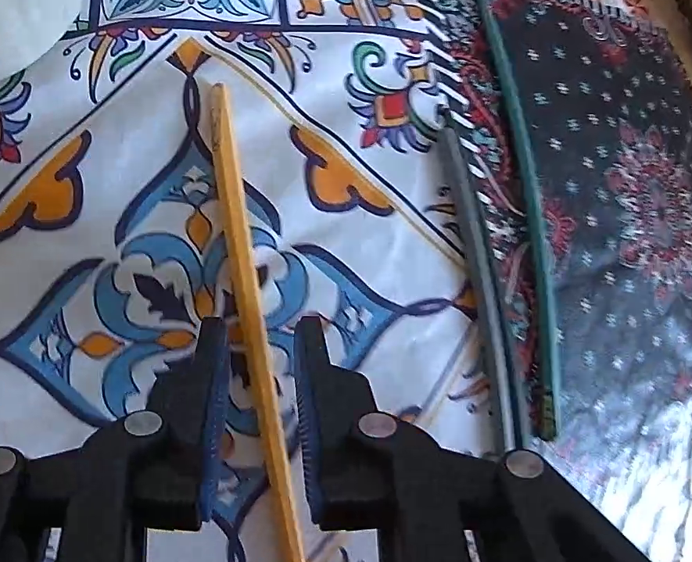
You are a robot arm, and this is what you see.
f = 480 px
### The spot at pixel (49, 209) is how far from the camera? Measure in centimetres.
11.7 centimetres from the camera.

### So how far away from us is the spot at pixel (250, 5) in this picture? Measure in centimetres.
About 14.9 centimetres.

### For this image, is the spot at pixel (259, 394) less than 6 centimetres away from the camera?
no

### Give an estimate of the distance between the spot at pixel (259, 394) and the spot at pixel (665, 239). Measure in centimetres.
Approximately 22.9 centimetres.

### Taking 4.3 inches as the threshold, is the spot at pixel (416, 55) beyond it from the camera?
yes

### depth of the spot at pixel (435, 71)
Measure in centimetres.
Around 17.5 centimetres.

